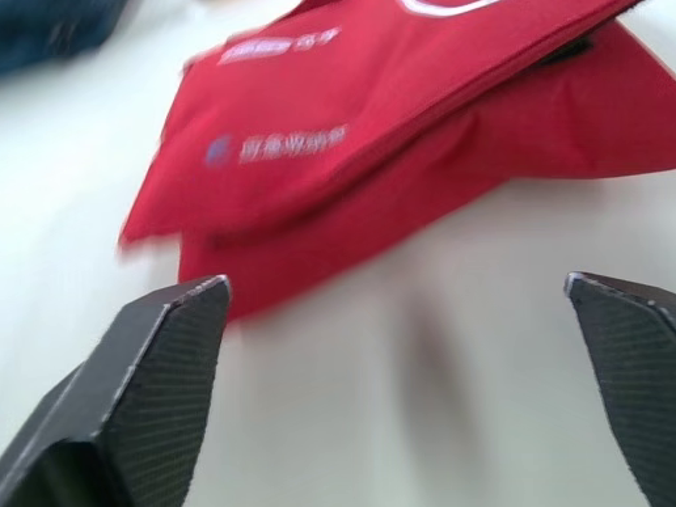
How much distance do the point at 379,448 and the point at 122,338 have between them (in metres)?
0.099

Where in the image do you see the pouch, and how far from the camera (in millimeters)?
(409, 119), 135 millimeters

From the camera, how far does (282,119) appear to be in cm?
16.9

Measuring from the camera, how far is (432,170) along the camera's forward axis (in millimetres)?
160

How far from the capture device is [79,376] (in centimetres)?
6.2

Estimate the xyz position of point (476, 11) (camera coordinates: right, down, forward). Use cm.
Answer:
(4.0, -7.0, 14.8)

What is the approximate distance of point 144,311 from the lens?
0.242ft

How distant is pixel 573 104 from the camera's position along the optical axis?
0.480 ft

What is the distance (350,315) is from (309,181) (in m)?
0.054

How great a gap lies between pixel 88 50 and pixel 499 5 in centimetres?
34.8

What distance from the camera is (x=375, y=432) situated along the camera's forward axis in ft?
0.489

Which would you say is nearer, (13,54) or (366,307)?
(366,307)

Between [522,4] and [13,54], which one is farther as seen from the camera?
[13,54]

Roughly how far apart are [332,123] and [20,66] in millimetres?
355

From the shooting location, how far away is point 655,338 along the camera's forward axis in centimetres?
7.2

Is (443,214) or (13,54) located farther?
(13,54)

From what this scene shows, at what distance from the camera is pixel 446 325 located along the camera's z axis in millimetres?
165

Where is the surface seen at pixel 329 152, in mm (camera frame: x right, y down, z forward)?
(-3, -30, 151)
